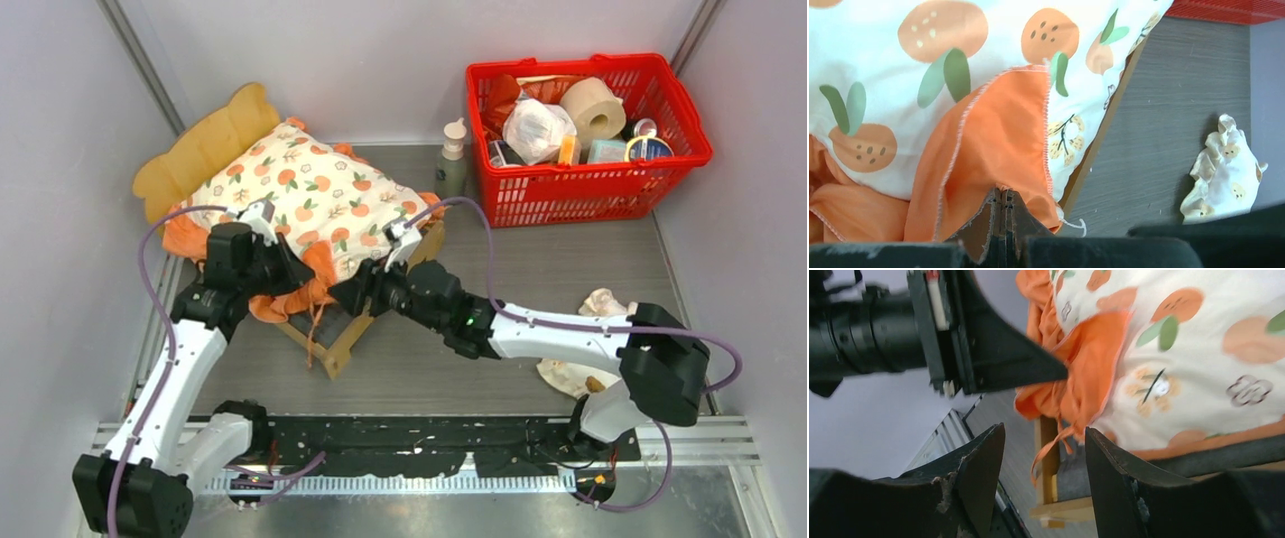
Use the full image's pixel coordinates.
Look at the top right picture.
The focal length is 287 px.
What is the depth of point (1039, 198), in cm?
14.9
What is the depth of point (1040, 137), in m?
0.161
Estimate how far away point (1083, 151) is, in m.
0.223
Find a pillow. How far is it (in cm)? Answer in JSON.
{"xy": [1222, 175], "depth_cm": 52.7}
